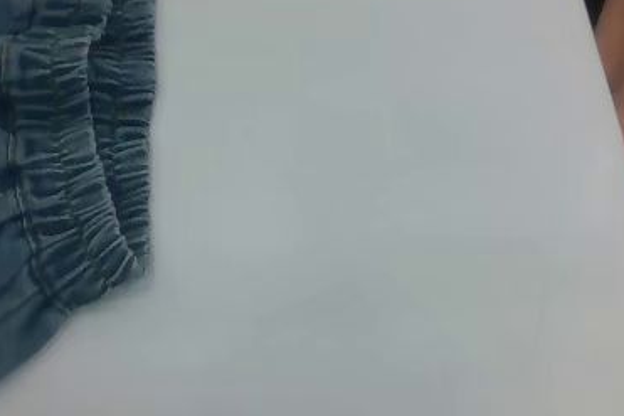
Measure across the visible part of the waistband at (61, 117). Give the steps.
Actual size ≈ 6.8 cm
Edge pixels: (12, 117), (150, 117)
Size in pixels = 150 - 12 = 138 px
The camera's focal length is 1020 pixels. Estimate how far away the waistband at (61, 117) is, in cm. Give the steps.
Distance from the camera = focal length · actual size / size in pixels = 1020 · 6.8 / 138 = 50.3 cm
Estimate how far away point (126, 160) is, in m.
0.50
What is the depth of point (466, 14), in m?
0.57
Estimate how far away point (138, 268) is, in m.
0.48
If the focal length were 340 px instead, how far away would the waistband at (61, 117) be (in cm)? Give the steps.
Distance from the camera = focal length · actual size / size in pixels = 340 · 6.8 / 138 = 16.8 cm
